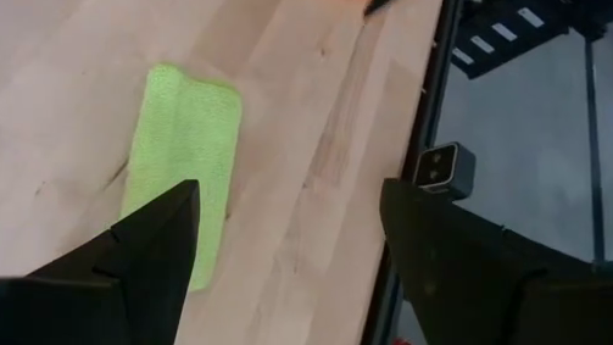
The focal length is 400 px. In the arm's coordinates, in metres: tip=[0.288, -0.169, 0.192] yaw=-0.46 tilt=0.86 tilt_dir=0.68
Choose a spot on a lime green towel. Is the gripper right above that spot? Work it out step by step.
Lime green towel: at (183, 148)
Going straight down, the gripper lands at: (143, 261)
Offset right in the picture ≈ 0.021 m
Offset up in the picture ≈ 0.086 m
Picture right, in the arm's axes = (cos(yaw), sin(yaw)) = (cos(-0.46), sin(-0.46)) = (0.896, -0.444)
Picture up, in the arm's axes = (-sin(yaw), cos(yaw)) = (0.444, 0.896)
Move = offset right × picture right + offset up × picture up = 0.021 × (0.896, -0.444) + 0.086 × (0.444, 0.896) = (0.057, 0.068) m
New position = tip + move = (0.288, -0.169) + (0.057, 0.068) = (0.345, -0.101) m
Length of the move = √(0.057² + 0.068²) = 0.089 m
Lined up (within 0.02 m)? 0.089 ≥ 0.02, so no
